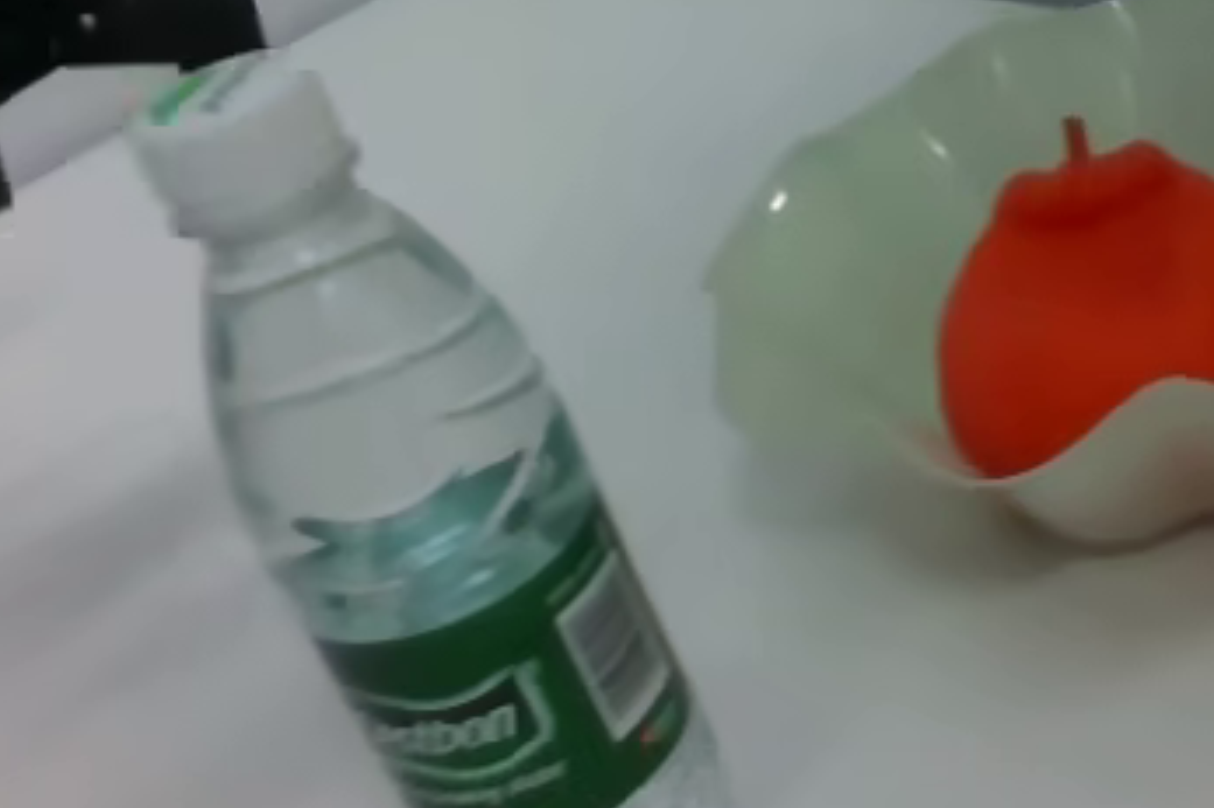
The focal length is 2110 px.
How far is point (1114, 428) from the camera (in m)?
0.413
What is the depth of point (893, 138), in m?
0.568
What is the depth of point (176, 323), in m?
0.736
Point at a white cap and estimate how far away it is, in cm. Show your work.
Location: (239, 134)
Edge pixels: (155, 184), (325, 94)
Size in pixels = sqrt((325 - 155)^2 + (184 - 94)^2) = 192 px
Physical size: about 3.2 cm
Distance = focal length * physical size / size in pixels = 2110 * 3.2 / 192 = 35.2 cm
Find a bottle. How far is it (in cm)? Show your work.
Location: (418, 498)
Edge pixels: (266, 563), (569, 425)
Size in pixels = sqrt((569 - 266)^2 + (563 - 425)^2) = 333 px
Physical size: about 5.8 cm
Distance = focal length * physical size / size in pixels = 2110 * 5.8 / 333 = 36.8 cm
